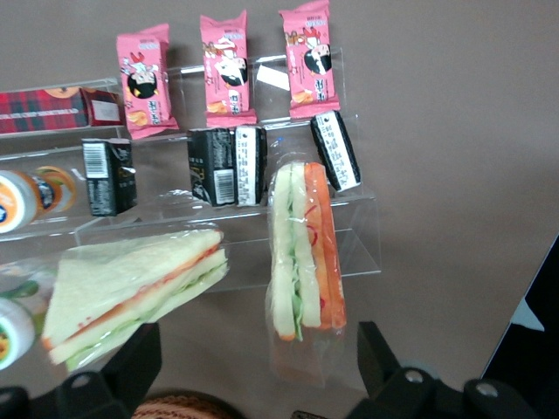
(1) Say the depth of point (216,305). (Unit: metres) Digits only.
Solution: 0.494
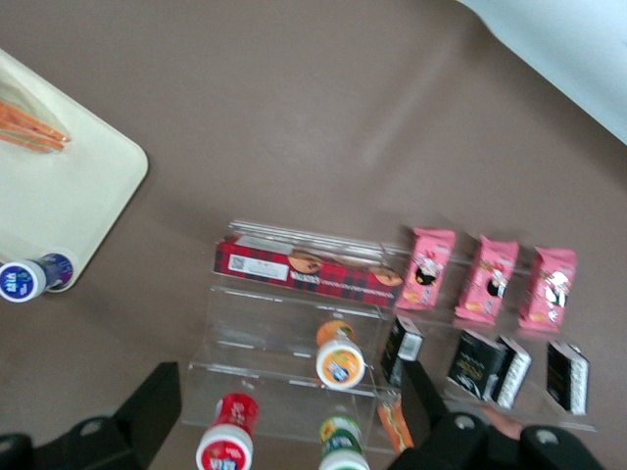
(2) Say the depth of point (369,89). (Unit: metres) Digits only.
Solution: 0.557
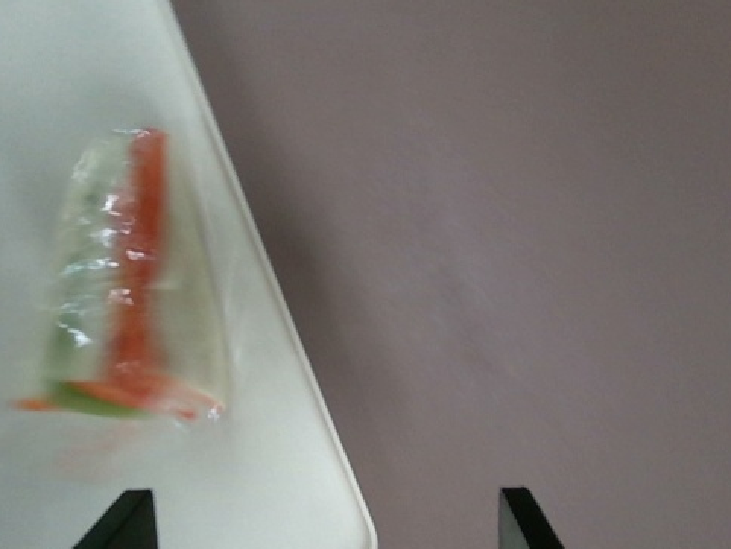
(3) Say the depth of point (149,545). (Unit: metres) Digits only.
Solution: 0.135
